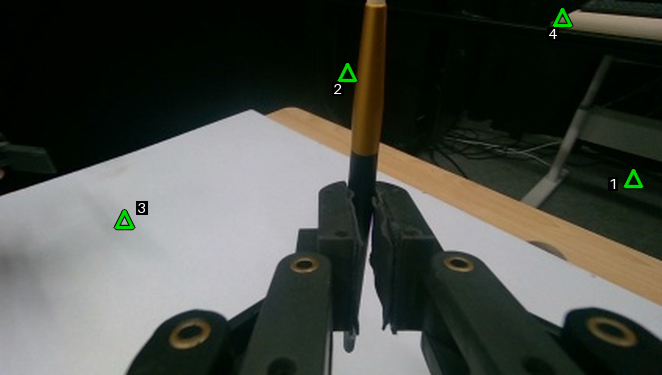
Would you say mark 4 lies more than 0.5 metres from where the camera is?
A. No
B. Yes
B. Yes

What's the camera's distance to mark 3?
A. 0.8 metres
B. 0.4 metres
B. 0.4 metres

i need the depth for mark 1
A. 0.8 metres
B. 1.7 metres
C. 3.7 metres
B. 1.7 metres

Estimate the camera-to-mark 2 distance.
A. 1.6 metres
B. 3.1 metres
A. 1.6 metres

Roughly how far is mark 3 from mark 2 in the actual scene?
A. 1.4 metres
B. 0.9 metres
A. 1.4 metres

